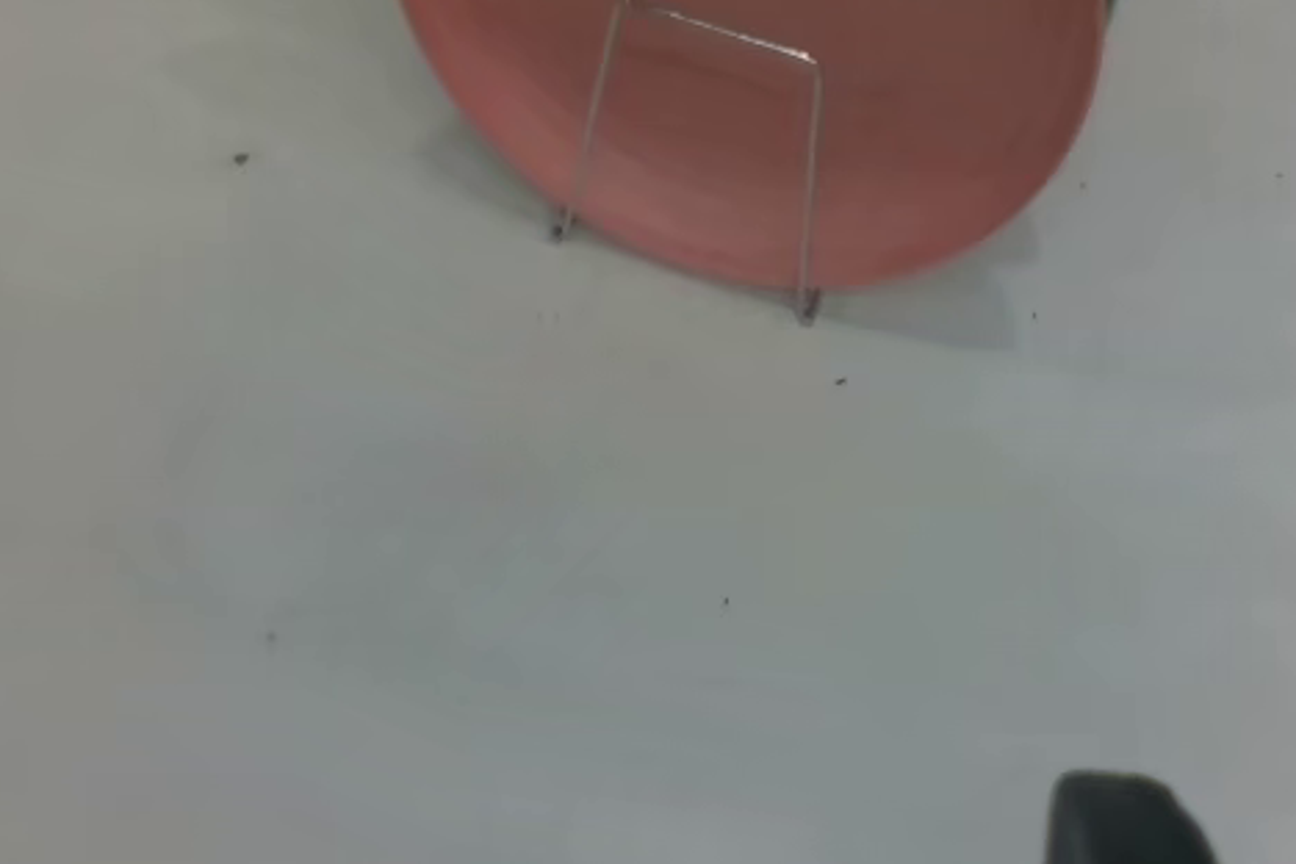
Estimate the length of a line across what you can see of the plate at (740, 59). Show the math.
Actual size ≈ 19.9 cm
Opposite edges: (427, 59), (1100, 59)
Size in the image = 1100 - 427 = 673 px
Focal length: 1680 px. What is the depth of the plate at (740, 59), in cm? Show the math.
Distance from the camera = focal length * actual size / size in the image = 1680 * 19.9 / 673 = 49.7 cm
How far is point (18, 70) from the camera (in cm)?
55.2
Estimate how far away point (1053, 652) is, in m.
0.471
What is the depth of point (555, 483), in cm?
48.6
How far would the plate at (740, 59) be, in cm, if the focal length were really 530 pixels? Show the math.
Distance from the camera = focal length * actual size / size in the image = 530 * 19.9 / 673 = 15.7 cm
